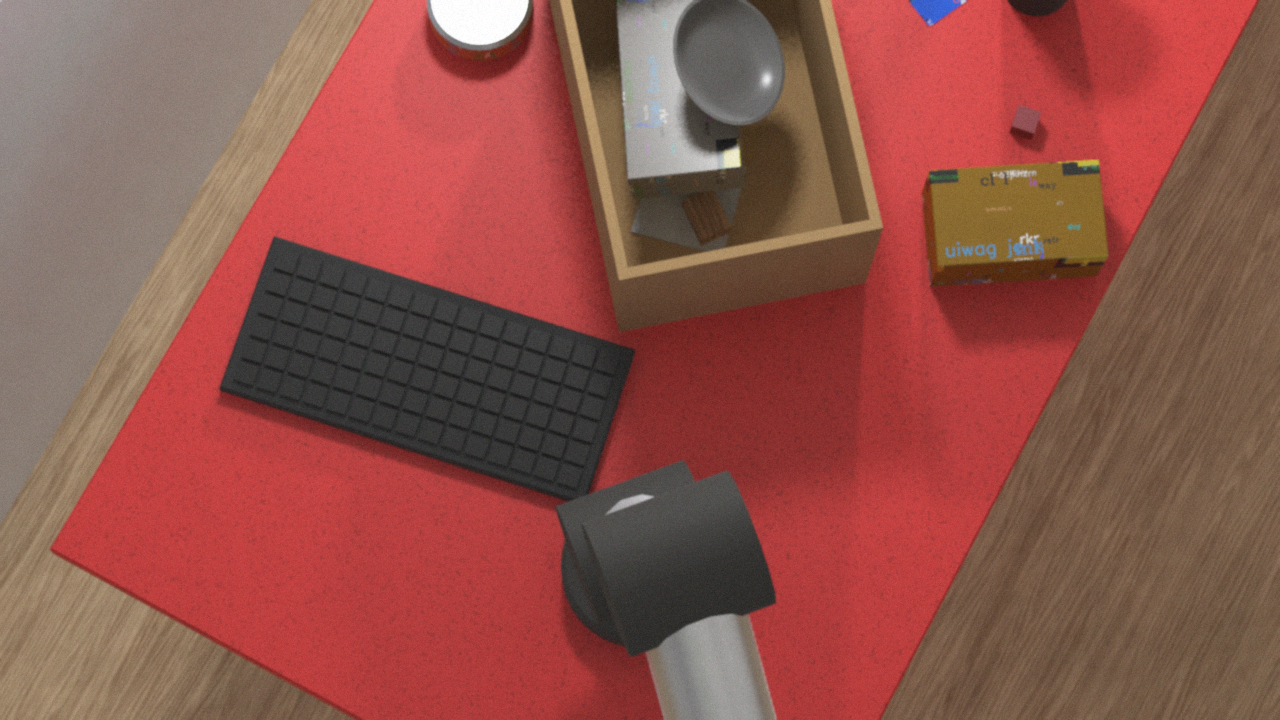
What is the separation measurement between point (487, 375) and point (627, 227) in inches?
6.50

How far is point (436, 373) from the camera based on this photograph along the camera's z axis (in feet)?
8.29

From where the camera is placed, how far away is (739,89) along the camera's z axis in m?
2.50

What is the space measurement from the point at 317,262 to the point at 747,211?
34.3 centimetres

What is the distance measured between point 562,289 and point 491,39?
0.680ft

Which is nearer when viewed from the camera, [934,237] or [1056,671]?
[934,237]

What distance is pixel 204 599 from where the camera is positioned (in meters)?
2.50

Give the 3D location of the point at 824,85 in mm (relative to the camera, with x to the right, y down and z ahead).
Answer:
(143, -213, 2505)

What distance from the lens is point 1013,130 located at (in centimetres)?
257.7

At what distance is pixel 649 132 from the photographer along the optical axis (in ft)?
8.19

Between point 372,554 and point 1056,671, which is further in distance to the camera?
point 1056,671

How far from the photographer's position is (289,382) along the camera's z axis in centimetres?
252.1

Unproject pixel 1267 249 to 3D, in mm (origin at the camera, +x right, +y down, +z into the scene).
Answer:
(629, -111, 3229)

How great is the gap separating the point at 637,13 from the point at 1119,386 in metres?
0.87

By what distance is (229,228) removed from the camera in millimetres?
3227

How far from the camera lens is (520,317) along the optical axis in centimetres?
253.6
